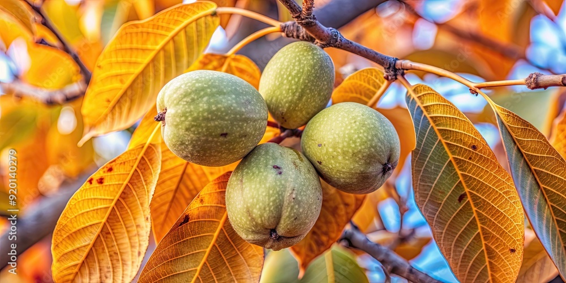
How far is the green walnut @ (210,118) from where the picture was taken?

Looks like 236 mm.

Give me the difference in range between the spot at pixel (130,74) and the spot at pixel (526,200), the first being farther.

It's 52 mm deeper.

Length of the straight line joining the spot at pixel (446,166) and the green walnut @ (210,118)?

Somewhere around 119 mm.

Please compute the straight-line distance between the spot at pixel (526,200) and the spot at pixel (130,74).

roughly 213 mm

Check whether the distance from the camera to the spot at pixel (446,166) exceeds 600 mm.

No

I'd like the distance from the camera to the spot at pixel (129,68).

Estimated at 298 mm.

